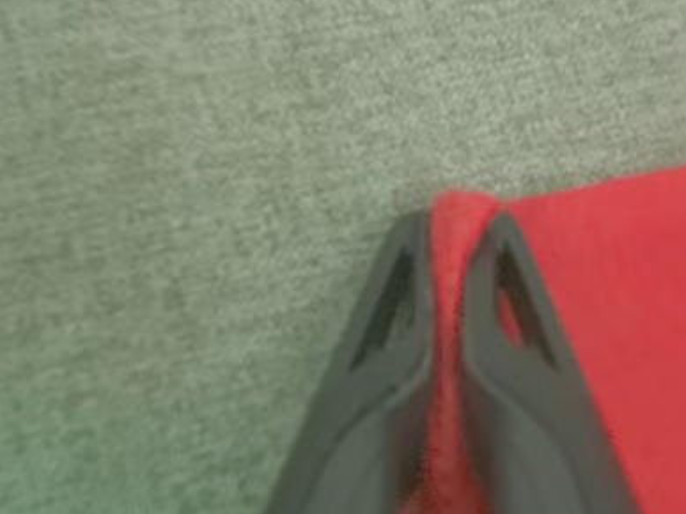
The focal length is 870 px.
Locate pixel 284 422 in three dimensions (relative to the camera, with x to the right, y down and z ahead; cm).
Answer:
(-0.6, 1.7, 9.1)

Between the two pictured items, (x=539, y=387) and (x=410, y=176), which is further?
(x=410, y=176)

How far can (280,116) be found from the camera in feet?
0.325

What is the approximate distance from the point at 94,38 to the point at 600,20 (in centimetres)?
6.2

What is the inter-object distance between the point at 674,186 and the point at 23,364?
0.255 ft

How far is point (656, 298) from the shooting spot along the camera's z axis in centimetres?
10.0

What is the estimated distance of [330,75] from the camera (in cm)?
10.1

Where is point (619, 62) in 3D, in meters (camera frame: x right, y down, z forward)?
(0.036, -0.025, 0.107)

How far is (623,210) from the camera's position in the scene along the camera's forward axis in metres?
0.103

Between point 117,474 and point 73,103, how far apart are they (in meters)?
0.040

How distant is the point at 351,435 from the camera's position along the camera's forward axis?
75 mm

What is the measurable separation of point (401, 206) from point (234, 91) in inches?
0.92

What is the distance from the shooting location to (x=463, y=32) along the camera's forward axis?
10.5 centimetres

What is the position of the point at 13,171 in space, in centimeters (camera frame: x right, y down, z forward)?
(-3.5, -0.9, 9.4)

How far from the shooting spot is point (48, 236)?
0.305 feet

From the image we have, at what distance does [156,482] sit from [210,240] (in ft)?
0.084

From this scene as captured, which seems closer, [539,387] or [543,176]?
[539,387]

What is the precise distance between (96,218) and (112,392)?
0.72 inches

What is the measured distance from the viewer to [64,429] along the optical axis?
89mm

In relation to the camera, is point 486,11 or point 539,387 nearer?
point 539,387

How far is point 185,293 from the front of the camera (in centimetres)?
9.3
